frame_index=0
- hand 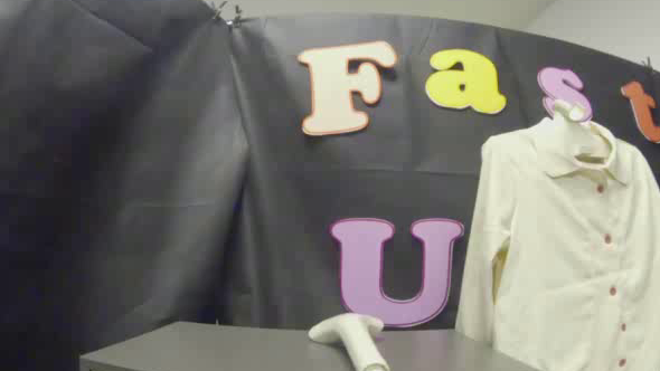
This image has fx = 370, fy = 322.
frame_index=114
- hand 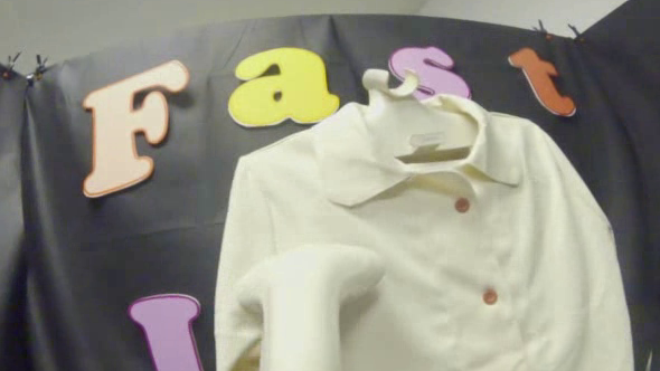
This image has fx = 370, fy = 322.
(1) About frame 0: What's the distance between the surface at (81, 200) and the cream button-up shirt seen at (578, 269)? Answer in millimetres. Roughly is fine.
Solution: 800
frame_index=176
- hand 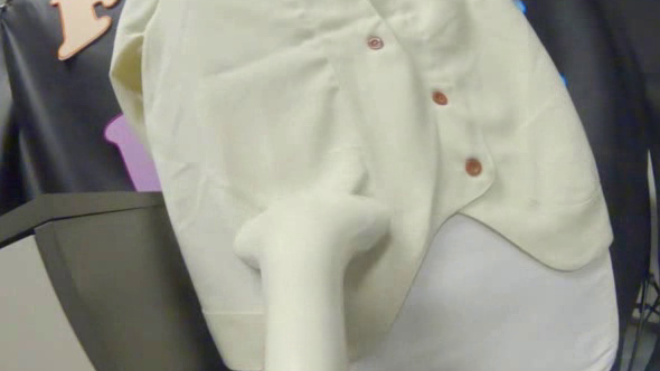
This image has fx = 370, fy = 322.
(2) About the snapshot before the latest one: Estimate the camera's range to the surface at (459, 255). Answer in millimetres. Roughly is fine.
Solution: 305
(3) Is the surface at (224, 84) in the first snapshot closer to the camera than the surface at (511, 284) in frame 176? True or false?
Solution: False.
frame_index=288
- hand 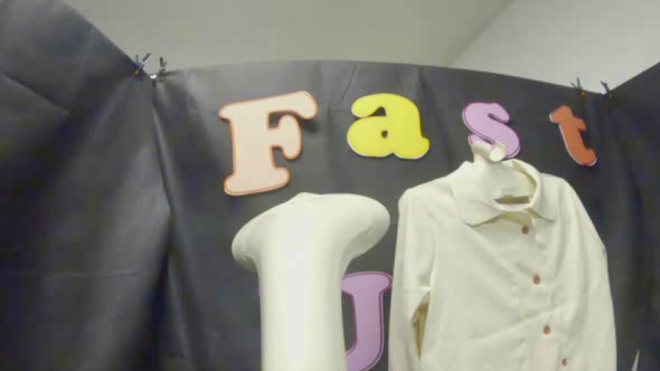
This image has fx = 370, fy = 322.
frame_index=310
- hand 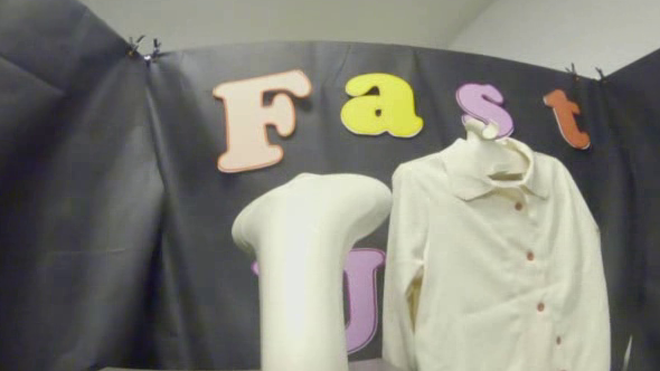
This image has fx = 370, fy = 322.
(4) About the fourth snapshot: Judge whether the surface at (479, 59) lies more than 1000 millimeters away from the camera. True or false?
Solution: True.
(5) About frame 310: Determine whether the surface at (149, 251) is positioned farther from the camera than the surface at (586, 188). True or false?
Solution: False.
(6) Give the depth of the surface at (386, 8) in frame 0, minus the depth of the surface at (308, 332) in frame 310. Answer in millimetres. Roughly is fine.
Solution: 2164
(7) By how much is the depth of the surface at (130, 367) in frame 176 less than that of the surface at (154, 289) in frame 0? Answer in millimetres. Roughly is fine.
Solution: 399
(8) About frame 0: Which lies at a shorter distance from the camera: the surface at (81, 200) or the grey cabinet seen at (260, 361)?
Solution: grey cabinet seen at (260, 361)
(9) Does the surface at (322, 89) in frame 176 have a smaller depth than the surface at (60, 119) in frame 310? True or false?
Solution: True.
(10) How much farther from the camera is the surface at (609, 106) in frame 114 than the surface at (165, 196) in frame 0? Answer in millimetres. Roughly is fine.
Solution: 222
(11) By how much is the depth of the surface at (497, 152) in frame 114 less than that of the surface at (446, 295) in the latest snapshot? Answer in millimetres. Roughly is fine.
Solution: 113
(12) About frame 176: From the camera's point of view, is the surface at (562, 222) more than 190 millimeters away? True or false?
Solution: True.
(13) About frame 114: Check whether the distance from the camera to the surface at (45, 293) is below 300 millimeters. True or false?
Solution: False.
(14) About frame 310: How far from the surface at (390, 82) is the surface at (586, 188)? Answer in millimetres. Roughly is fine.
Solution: 770
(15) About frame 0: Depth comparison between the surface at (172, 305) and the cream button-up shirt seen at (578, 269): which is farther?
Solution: surface at (172, 305)
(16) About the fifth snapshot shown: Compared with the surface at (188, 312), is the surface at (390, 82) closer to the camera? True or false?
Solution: False.
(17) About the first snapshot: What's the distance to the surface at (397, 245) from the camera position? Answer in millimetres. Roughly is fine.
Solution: 853
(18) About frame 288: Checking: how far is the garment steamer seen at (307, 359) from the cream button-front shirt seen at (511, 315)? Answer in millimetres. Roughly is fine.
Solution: 486
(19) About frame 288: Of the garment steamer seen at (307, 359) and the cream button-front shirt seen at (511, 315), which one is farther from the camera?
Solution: cream button-front shirt
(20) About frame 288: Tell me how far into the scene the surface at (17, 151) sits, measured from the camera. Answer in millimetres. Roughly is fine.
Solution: 459
